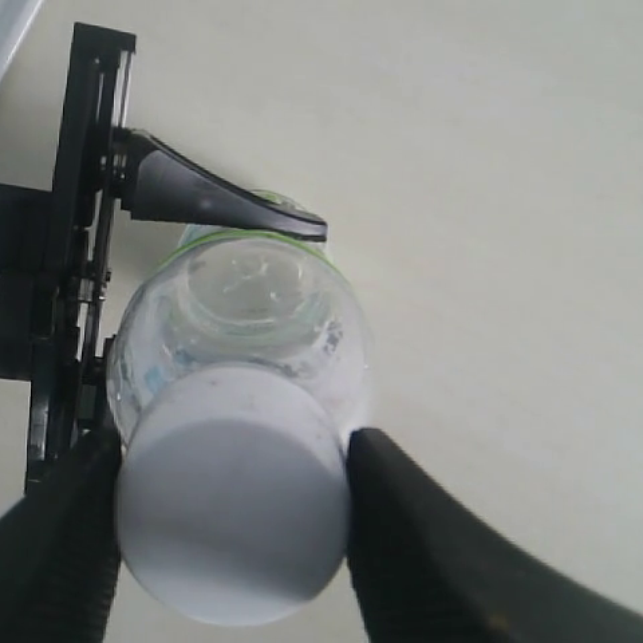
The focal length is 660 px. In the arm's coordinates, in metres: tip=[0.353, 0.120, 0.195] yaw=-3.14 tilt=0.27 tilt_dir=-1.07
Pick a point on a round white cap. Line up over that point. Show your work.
Round white cap: pixel (235, 504)
Going straight down, the gripper lands at: (237, 480)
Error right in the picture ≈ 0.001 m
Error up in the picture ≈ 0.003 m
Picture right, in the arm's axes = (cos(yaw), sin(yaw)) = (cos(-3.14), sin(-3.14)) = (-1.000, -0.002)
Picture up, in the arm's axes = (-sin(yaw), cos(yaw)) = (0.002, -1.000)
Move = error right × picture right + error up × picture up = 0.001 × (-1.000, -0.002) + 0.003 × (0.002, -1.000) = (-0.001, -0.003) m
Goal = tip + move = (0.353, 0.120) + (-0.001, -0.003) = (0.352, 0.117) m
Length of the move = √((-0.001)² + (-0.003)²) = 0.003 m
Lined up before the move (within 0.02 m)? 0.003 < 0.02, so yes
